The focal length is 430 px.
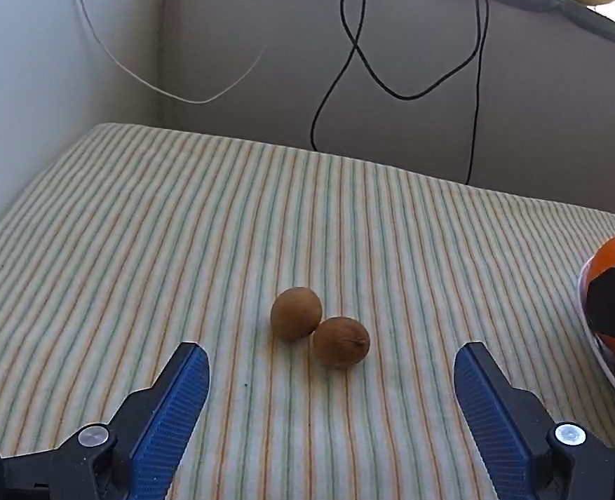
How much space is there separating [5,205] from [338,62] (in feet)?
1.248

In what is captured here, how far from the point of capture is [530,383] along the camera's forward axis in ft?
0.682

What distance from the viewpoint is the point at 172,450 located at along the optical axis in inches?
3.58

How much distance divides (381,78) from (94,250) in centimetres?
38.1

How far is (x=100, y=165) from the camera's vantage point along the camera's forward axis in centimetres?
29.5

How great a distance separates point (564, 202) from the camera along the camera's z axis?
22.41 inches

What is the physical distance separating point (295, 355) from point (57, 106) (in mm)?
269

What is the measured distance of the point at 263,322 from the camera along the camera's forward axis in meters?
0.218

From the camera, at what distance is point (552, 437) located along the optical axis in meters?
0.069

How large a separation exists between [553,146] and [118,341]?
570 millimetres

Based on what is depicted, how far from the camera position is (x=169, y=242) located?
0.816ft

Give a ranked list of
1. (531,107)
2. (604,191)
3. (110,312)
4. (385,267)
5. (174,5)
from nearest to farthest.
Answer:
(110,312), (385,267), (174,5), (531,107), (604,191)

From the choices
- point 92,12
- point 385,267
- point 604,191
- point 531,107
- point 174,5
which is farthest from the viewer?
point 604,191

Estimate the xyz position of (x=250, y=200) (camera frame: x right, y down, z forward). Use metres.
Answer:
(-0.039, -0.034, 0.290)

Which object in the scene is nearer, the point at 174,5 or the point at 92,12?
the point at 92,12

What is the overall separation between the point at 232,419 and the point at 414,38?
43.9cm

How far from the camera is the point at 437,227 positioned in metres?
0.300

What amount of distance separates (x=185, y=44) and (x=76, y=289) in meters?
0.372

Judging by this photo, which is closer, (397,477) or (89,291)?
(397,477)

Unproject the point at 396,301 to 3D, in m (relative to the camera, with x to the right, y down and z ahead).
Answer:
(0.051, 0.030, 0.242)

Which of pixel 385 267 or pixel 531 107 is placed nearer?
pixel 385 267

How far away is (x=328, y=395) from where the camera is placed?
19.3cm

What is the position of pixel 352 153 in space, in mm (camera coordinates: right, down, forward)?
(57, -123, 544)
